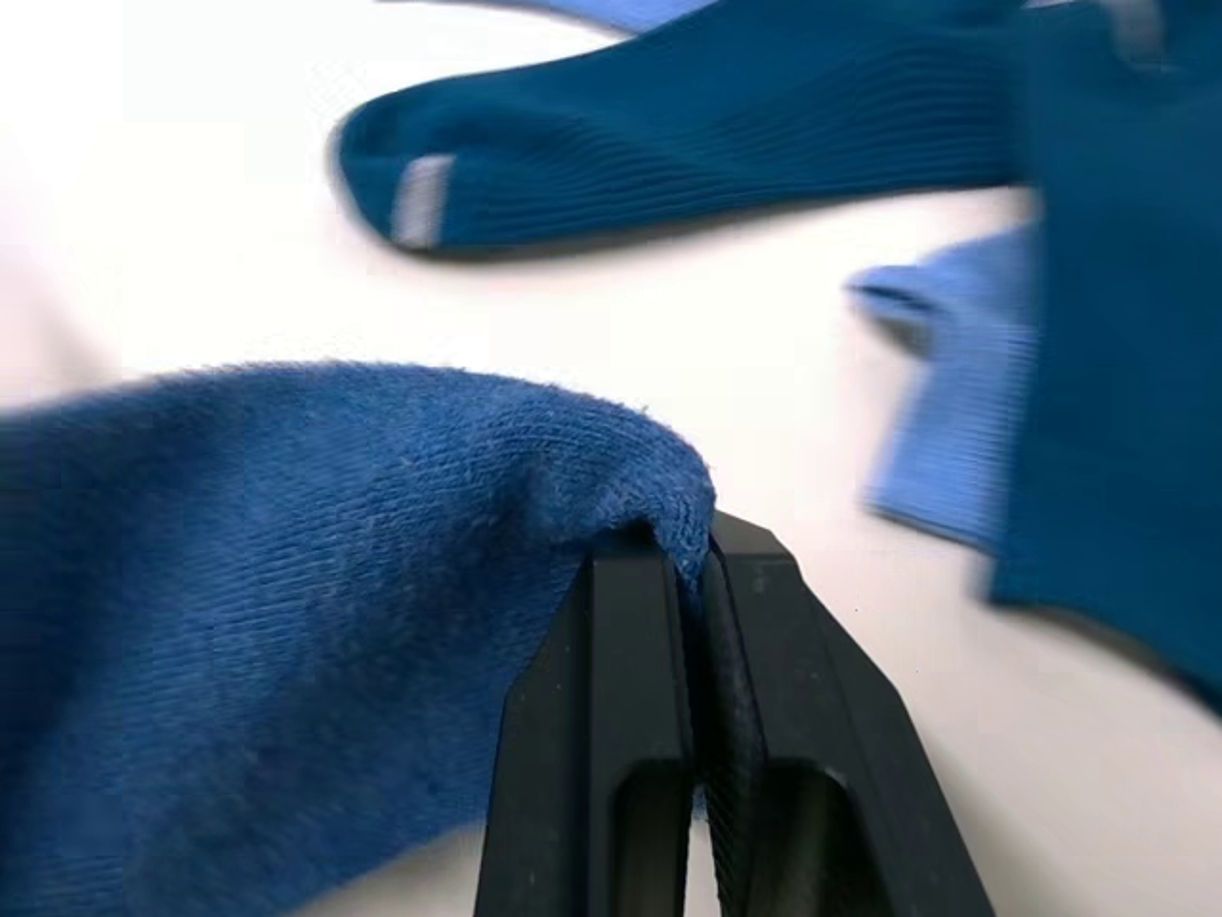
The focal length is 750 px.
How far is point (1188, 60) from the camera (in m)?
0.18
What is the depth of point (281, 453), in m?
0.08
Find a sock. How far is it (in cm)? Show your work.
Pixel: (757, 104)
Opposite edges: (339, 158), (1011, 72)
Apparent size = √((1011 − 339)² + (158 − 72)²) = 677 px
True size ≈ 17.3 cm
Depth = focal length × true size ÷ apparent size = 750 × 17.3 ÷ 677 = 19.2 cm
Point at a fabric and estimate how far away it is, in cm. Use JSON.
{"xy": [287, 577], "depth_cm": 8.0}
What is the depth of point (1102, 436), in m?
0.13
